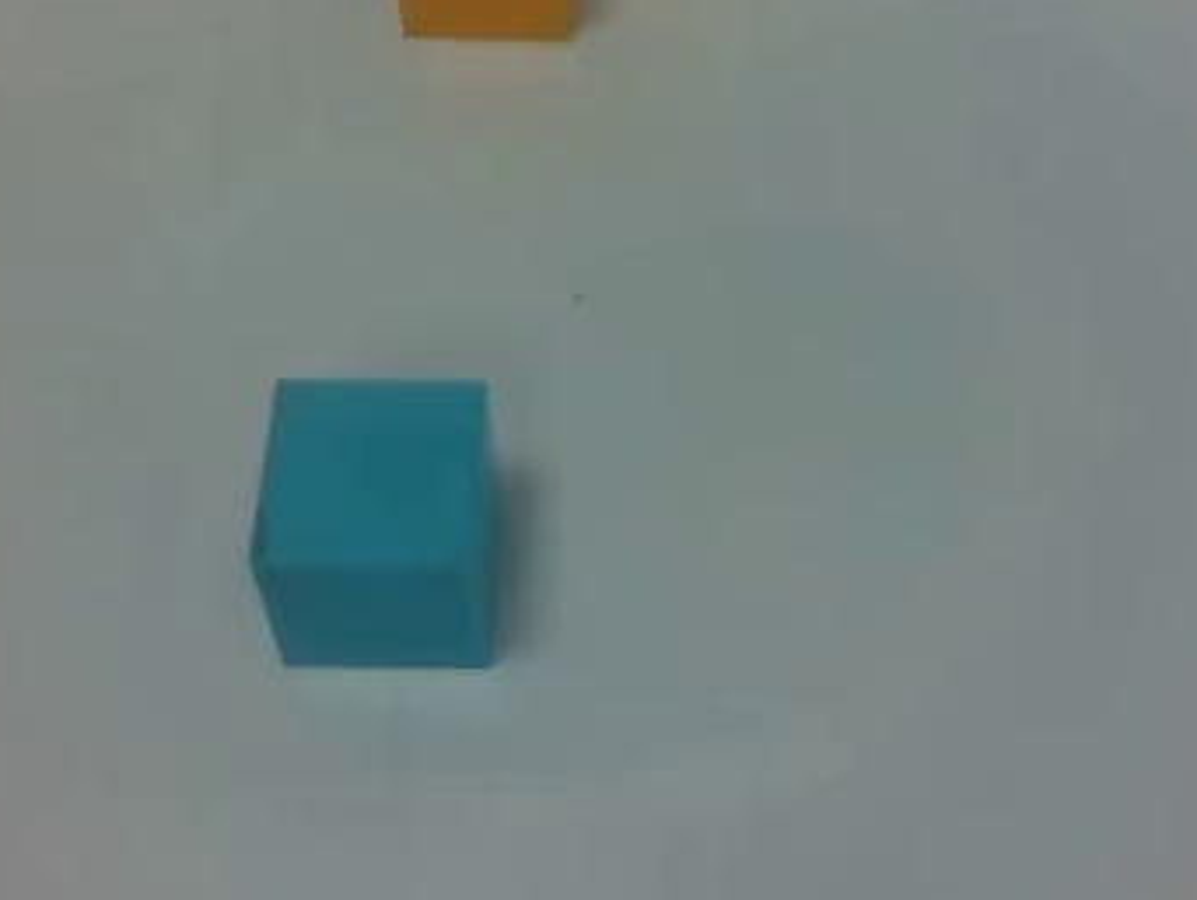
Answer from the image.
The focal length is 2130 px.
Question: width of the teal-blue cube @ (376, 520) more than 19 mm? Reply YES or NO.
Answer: YES

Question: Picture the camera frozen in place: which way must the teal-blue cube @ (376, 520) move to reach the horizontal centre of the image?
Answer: right

